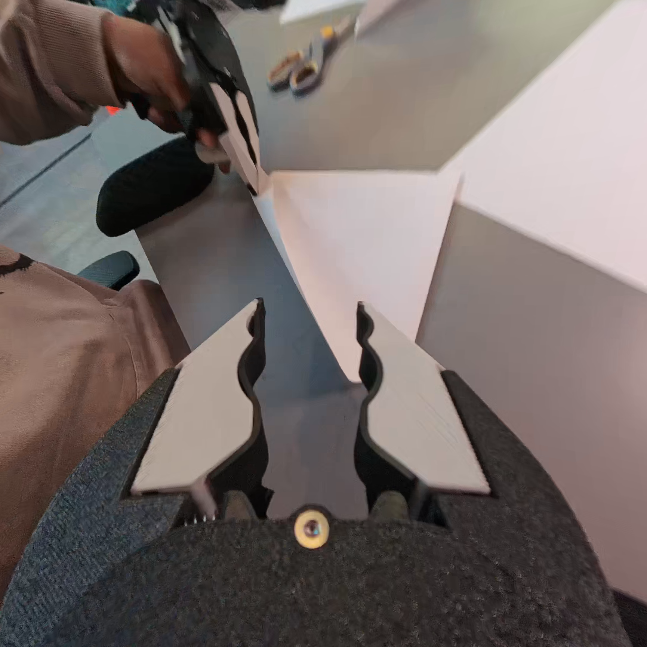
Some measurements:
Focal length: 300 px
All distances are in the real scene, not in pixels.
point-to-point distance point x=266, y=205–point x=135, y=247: 58.9 in.
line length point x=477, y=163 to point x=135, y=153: 20.1 in.
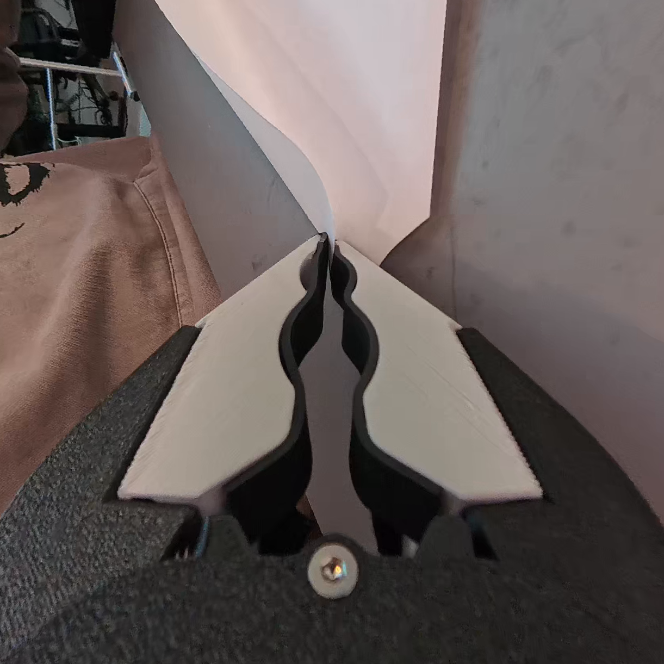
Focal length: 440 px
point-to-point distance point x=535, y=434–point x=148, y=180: 13.9 in.
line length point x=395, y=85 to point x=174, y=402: 3.9 in.
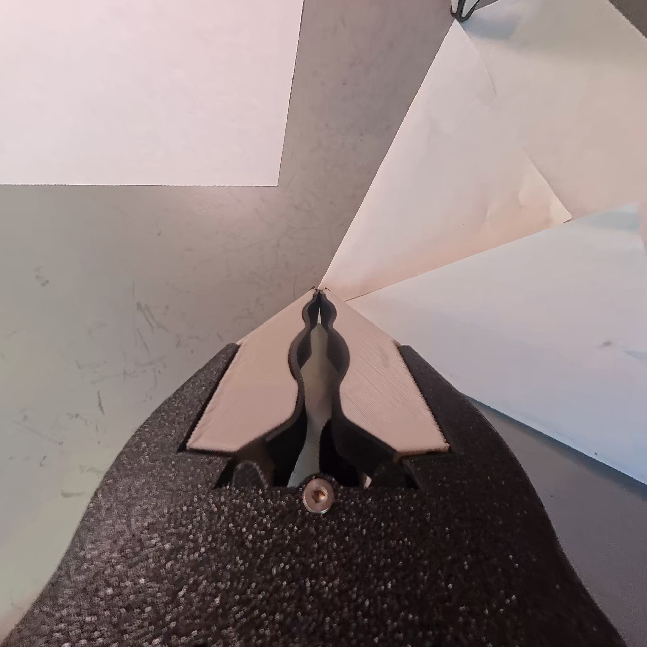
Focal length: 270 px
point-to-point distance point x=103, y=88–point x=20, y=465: 10.5 in.
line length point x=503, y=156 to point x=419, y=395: 6.0 in.
